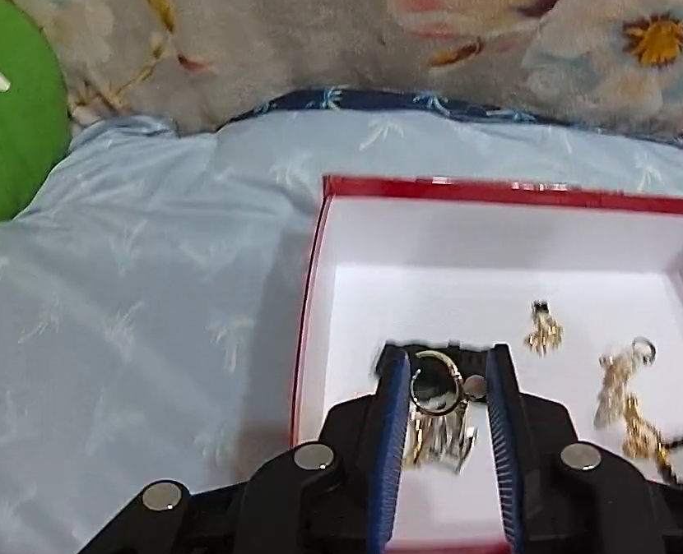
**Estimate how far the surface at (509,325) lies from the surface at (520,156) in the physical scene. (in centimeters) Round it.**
17 centimeters

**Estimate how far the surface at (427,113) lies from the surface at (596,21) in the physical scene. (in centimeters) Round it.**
19 centimeters

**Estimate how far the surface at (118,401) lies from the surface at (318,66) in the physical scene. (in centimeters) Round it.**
35 centimeters

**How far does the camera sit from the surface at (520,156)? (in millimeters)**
433 millimeters

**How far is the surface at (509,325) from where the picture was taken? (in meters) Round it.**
0.37 meters

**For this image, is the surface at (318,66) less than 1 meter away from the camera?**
Yep

